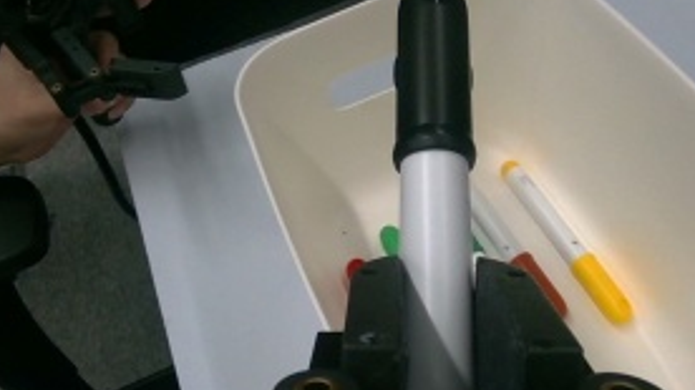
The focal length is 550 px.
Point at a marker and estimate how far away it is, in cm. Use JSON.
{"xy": [608, 295], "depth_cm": 32.7}
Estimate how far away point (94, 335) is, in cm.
116.5
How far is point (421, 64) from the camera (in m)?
0.126
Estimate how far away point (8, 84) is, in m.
0.354
